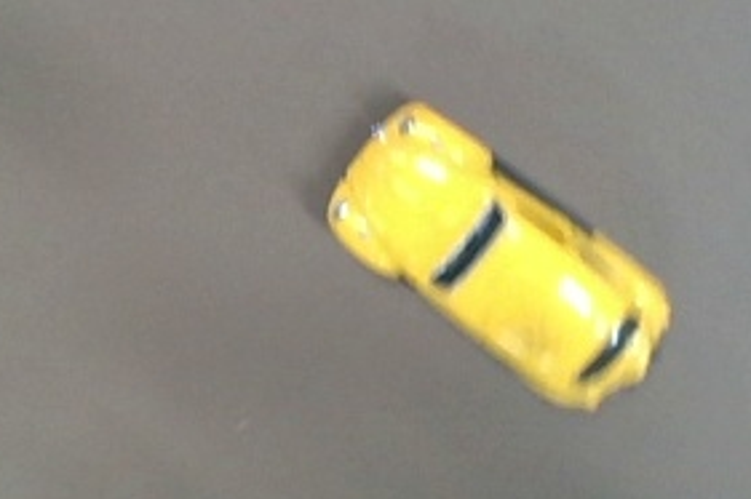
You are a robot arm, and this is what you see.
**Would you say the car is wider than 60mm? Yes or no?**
No.

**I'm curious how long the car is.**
close to 103mm

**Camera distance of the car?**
281mm or so.

